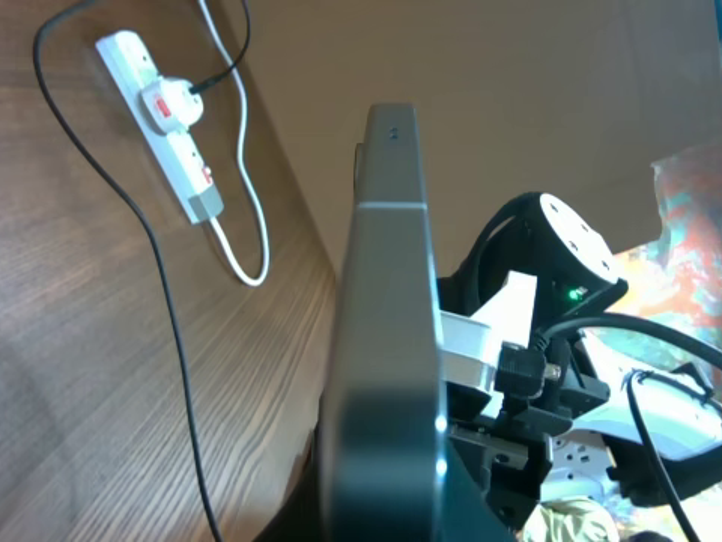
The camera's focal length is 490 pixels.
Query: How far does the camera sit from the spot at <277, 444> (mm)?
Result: That's 592 mm.
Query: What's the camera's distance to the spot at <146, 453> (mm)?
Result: 392 mm from the camera.
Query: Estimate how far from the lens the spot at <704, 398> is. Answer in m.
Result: It's roughly 0.394 m from the lens.
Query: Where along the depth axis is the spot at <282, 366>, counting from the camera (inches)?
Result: Estimated at 26.1 in.
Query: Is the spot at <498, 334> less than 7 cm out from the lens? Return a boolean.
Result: False
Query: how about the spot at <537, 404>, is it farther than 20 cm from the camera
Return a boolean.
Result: True
